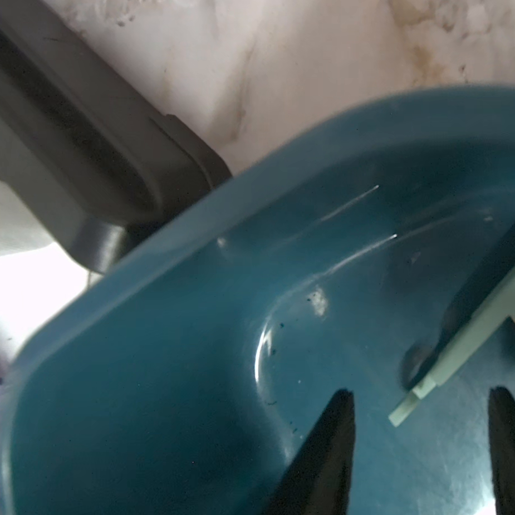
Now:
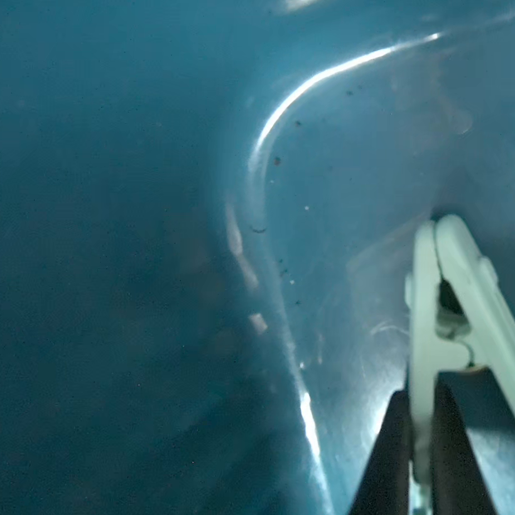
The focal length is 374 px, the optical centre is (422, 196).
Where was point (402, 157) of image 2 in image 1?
[348, 333]
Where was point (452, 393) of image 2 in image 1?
on the gripper
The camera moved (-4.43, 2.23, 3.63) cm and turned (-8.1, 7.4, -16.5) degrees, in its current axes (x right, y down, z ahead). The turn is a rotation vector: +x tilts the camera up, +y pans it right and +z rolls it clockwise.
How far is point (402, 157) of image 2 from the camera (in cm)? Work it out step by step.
Match in image 1: (348, 333)
Lens distortion: small, but non-square pixels can throw off triangulation
Depth by eye: about 8.7 cm
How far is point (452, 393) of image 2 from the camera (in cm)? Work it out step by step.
Match in image 1: it moves with the camera, so can't triangulate
Depth by eye: about 9.4 cm
